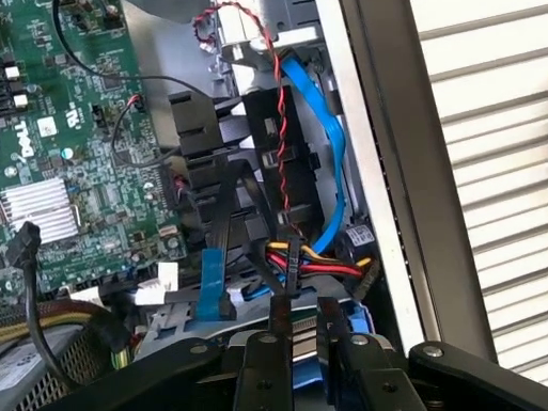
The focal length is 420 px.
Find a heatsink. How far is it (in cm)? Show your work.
Location: (42, 203)
Edges: (7, 220), (74, 206)
Size in pixels = sqrt((74 - 7)^2 + (220 - 206)^2) = 68 px
True size ≈ 4.7 cm
Distance from the camera = focal length * true size / size in pixels = 420 * 4.7 / 68 = 29.0 cm
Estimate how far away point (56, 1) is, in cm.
30.4
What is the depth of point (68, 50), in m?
0.307
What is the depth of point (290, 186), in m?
0.252
